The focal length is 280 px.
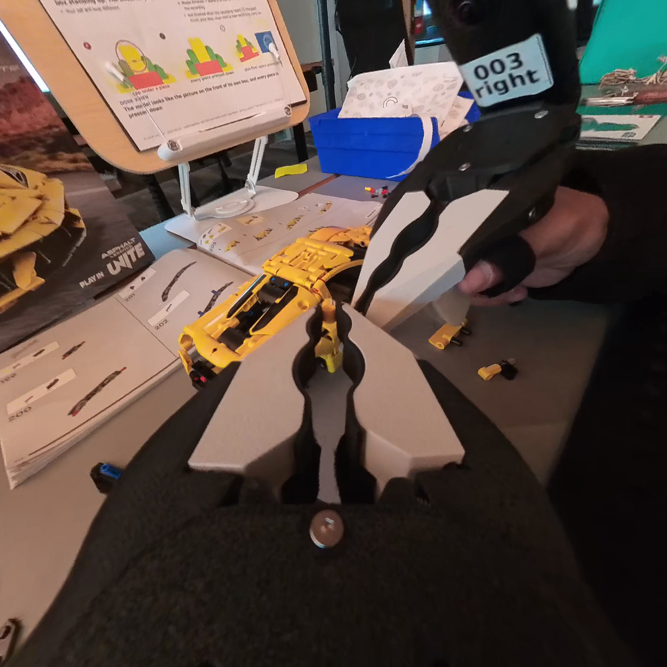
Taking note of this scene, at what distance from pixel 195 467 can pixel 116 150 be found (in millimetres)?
427

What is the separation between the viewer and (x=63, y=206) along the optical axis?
1.075 ft

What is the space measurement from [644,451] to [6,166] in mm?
570

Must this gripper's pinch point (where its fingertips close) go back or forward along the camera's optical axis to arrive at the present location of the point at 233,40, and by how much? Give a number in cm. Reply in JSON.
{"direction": "forward", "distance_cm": 23.7}

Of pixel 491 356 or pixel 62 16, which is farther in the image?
pixel 62 16

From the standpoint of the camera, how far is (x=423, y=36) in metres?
4.201

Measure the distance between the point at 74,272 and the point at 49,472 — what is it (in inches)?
10.04

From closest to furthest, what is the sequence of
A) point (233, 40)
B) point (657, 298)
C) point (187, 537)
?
point (187, 537) < point (657, 298) < point (233, 40)

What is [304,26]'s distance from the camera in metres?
3.638

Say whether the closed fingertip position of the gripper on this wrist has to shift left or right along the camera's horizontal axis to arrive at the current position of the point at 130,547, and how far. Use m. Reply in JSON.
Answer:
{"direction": "left", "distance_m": 0.037}

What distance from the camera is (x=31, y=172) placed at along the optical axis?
30.1cm

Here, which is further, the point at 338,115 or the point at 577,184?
the point at 338,115

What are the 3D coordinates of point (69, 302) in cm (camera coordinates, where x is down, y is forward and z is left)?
(-3.9, 35.4, 33.4)

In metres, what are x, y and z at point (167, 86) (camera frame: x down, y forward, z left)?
(-0.308, 0.350, 0.207)

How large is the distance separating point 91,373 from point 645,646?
15.70 inches

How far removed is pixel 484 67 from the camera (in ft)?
0.473

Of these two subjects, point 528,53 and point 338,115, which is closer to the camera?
point 528,53

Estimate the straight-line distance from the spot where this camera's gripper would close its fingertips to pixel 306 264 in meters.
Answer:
0.106

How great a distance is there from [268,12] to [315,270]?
465mm

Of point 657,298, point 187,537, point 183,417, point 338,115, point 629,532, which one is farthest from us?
point 338,115

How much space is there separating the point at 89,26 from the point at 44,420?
1.351 ft

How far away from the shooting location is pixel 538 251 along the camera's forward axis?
0.517 ft

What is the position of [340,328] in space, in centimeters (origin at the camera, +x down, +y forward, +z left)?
(-0.2, 13.1, -0.3)

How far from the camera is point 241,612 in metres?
0.041

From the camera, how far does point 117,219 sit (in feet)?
1.228

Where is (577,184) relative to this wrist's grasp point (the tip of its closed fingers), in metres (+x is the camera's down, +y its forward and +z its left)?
(-0.086, 0.037, -0.166)

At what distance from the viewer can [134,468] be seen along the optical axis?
63 mm
